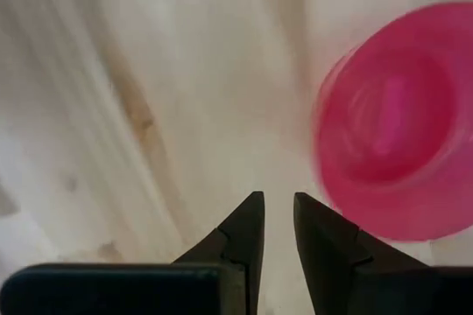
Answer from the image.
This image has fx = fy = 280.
- Tell me if the red bowl at pixel (418,122) is further right than the fingers. Reply YES or NO.
- YES
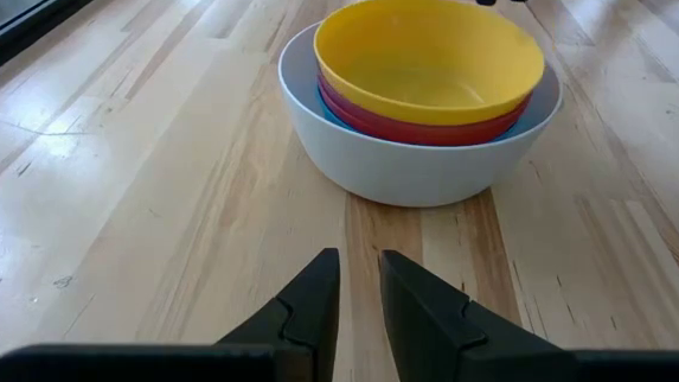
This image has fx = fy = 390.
- Tell me if the yellow bowl at pixel (433,61) is further right than the fingers. Reply YES or NO.
- YES
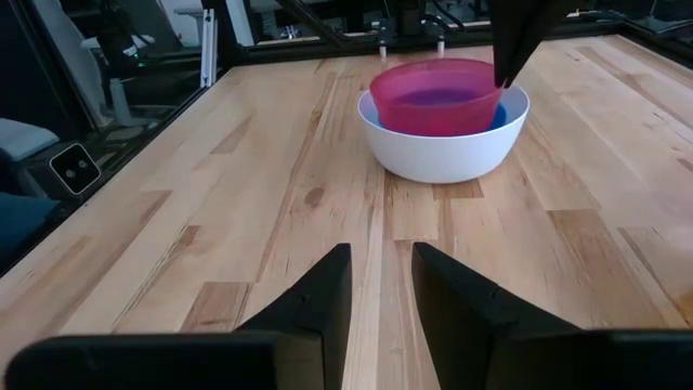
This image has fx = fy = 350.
- Tell me if the white bowl at pixel (445,146) is further right than the fingers. Reply YES or NO.
- YES
